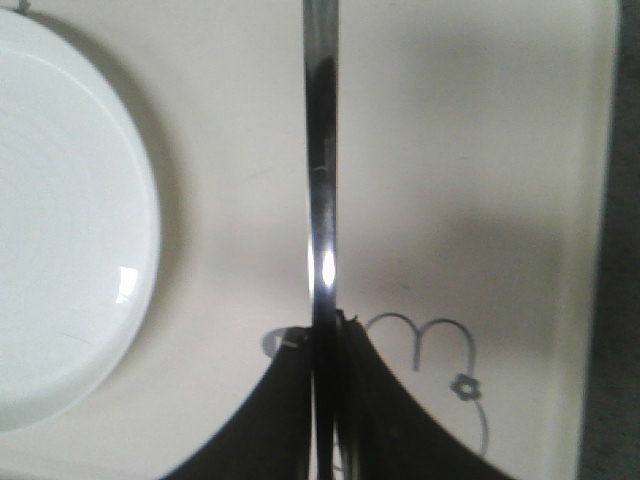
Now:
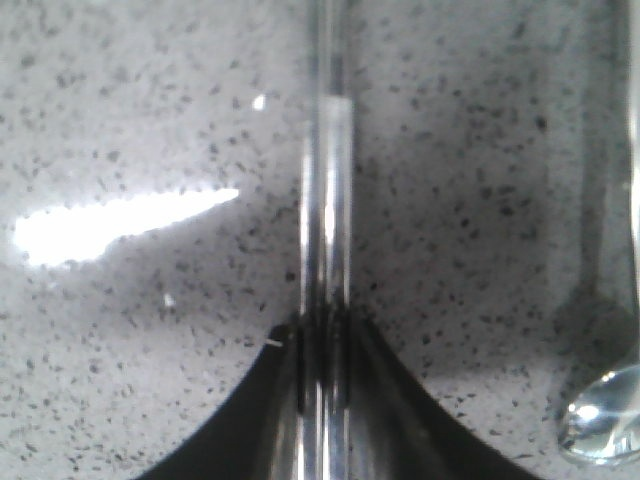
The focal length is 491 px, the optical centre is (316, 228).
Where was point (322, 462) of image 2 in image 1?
out of view
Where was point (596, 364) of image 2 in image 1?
out of view
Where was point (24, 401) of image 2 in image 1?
out of view
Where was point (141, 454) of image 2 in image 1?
out of view
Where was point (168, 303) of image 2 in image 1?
out of view
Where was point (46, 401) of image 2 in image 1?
out of view
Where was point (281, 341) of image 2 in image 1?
on the gripper
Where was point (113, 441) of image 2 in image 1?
out of view
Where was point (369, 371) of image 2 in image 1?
on the gripper
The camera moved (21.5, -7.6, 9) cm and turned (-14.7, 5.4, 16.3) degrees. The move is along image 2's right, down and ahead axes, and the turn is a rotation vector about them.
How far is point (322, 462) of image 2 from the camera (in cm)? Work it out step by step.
Same point in image 1: out of view, so can't triangulate
Estimated depth ≈ 13.3 cm
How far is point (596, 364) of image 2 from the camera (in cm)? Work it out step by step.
Same point in image 1: out of view, so can't triangulate
Estimated depth ≈ 13.0 cm
